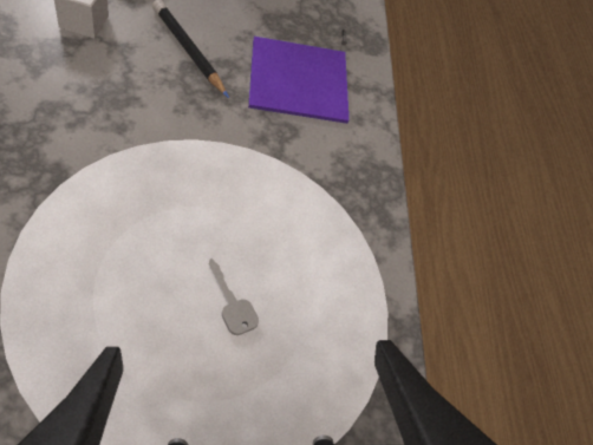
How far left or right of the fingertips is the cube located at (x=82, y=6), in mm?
About 124 mm to the left, I think.

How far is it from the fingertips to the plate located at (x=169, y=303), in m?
0.148 m from the fingertips.

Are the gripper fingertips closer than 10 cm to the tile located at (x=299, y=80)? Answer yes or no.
no

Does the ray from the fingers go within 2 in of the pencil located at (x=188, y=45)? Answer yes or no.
no

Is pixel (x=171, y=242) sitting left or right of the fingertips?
My answer: left.

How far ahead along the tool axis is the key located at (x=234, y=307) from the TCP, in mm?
About 129 mm, forward only.

